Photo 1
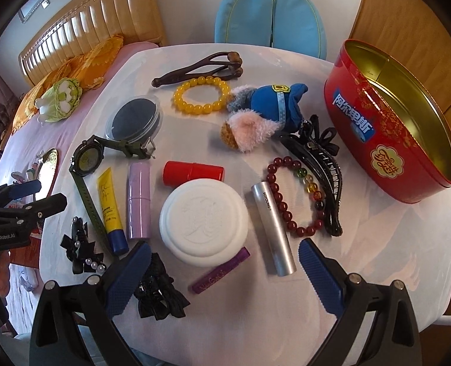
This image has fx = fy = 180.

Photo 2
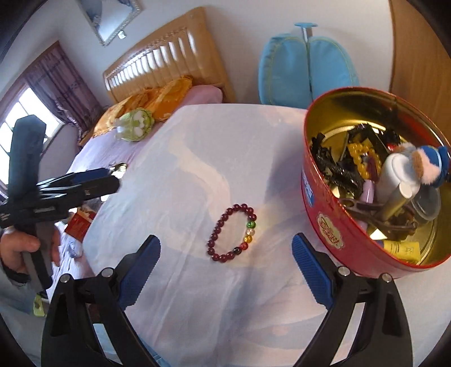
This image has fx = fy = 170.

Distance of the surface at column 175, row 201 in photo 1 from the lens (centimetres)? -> Around 11.2 centimeters
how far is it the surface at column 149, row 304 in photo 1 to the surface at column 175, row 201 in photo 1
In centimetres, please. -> Around 9.8 centimeters
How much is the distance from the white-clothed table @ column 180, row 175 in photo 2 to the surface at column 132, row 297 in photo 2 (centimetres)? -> Around 25.4 centimeters
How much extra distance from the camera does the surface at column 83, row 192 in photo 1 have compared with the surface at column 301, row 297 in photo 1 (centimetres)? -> Around 2.5 centimeters
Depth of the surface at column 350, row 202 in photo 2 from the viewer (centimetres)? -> Around 14.6 centimeters
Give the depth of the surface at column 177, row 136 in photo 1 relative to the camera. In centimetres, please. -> Around 19.9 centimeters
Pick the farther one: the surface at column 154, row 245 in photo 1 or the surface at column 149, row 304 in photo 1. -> The surface at column 154, row 245 in photo 1
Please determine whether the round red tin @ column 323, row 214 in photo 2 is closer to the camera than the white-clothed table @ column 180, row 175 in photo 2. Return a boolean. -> True
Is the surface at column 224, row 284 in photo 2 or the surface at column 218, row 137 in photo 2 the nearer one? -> The surface at column 224, row 284 in photo 2
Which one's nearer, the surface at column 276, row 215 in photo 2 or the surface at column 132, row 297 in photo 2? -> The surface at column 132, row 297 in photo 2
